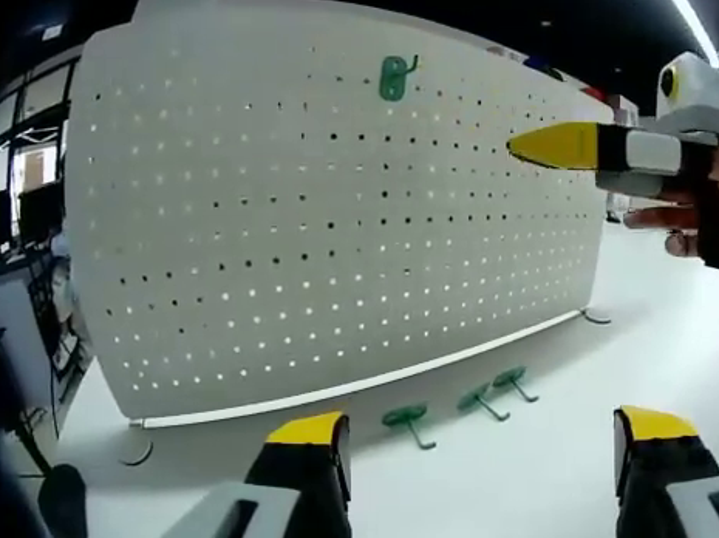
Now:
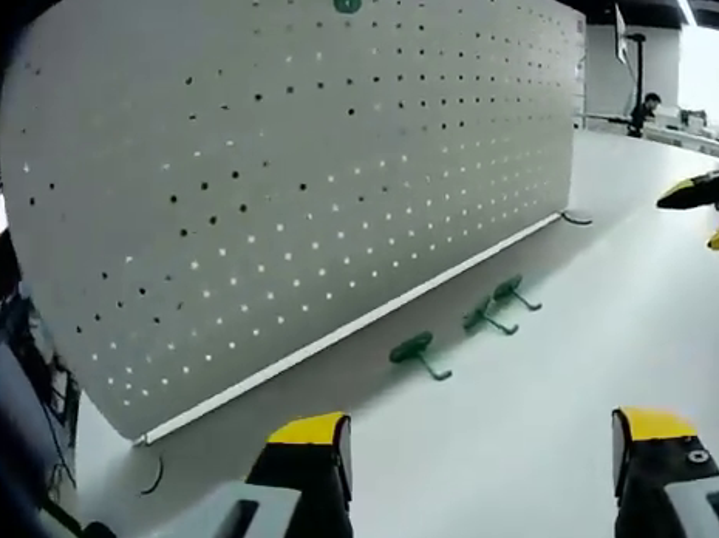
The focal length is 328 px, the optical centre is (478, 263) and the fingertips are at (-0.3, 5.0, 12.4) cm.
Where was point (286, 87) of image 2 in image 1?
[327, 162]
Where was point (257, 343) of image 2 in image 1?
[266, 378]
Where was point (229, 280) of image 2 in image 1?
[253, 318]
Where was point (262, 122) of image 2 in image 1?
[300, 188]
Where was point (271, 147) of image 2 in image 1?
[306, 212]
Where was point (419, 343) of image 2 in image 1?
[413, 412]
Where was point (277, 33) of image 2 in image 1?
[323, 109]
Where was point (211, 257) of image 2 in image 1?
[240, 294]
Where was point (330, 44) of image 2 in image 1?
[372, 128]
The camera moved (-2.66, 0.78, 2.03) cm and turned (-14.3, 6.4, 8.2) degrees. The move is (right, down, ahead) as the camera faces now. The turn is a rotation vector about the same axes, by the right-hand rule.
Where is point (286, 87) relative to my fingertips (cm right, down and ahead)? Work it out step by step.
Match in image 1: (327, 162)
Lens distortion: too large to triangulate
Estimated depth ≈ 18.5 cm
Right of the camera ≈ -14.1 cm
Down from the camera ≈ -13.0 cm
From the fingertips = (right, down, depth) - fingertips = (-14.1, -13.0, 18.5) - (-0.3, 5.0, 12.4) = (-13.8, -18.0, 6.1) cm
Is that point where the fingertips would close? no
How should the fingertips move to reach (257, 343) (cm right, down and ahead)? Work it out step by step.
Match in image 1: (266, 378)
Lens distortion: noticeable, but triangulation still works here
Without the rotation = (266, 378) rotated by (14.3, -6.4, -8.2) degrees = (240, 329)
Parallax in x = 240 - 257 = -17 px
Pixels from centre = 240 - 478 = -238 px
Depth = (focal length * move right - pixels from centre * move ahead) / parallax = (328 * (-2.66) - (-238) * 2.03) / (-17) = (-872.48 - (-483.14)) / (-17) = -389.34 / (-17) = 22.9 cm
Right of the camera ≈ -19.1 cm
Down from the camera ≈ 6.9 cm
From the fingertips = (right, down, depth) - fingertips = (-19.1, 6.9, 22.9) - (-0.3, 5.0, 12.4) = (-18.8, 1.9, 10.5) cm
Is that point where the fingertips would close? no
